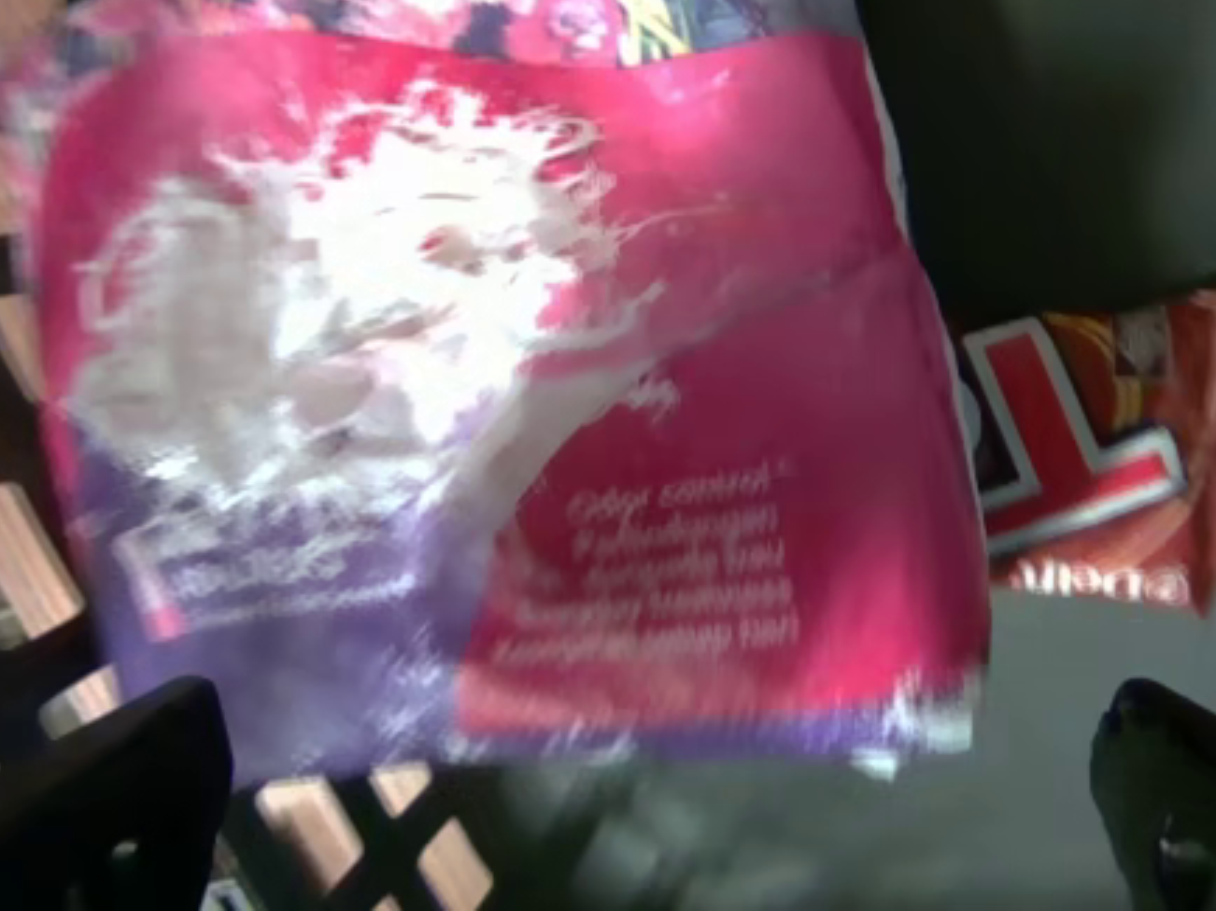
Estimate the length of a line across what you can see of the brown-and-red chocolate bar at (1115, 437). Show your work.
Real span ≈ 4.4 cm
Opposite edges: (1115, 315), (1115, 598)
Apparent span = 598 - 315 = 283 px
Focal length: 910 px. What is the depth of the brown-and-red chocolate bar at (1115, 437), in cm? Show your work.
Depth = focal length × real span / apparent span = 910 × 4.4 / 283 = 14.1 cm
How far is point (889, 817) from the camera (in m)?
0.189
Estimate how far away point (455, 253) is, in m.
0.103
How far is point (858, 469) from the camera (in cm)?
9.7
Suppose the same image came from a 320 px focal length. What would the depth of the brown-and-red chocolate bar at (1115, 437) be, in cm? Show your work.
Depth = focal length × real span / apparent span = 320 × 4.4 / 283 = 5.0 cm
